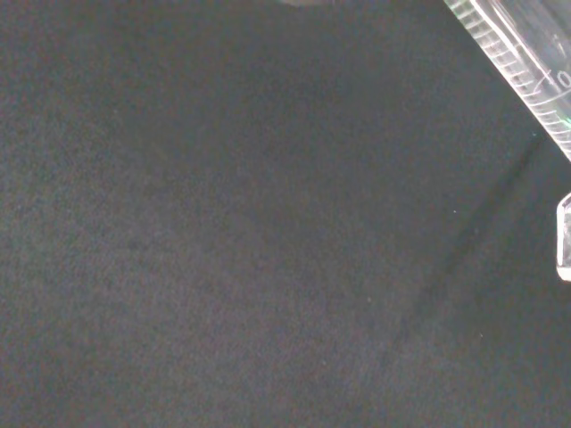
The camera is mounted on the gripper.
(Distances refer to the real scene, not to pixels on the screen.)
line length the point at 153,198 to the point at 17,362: 4.2 in
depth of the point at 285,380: 11.7 in
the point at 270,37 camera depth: 10.6 in
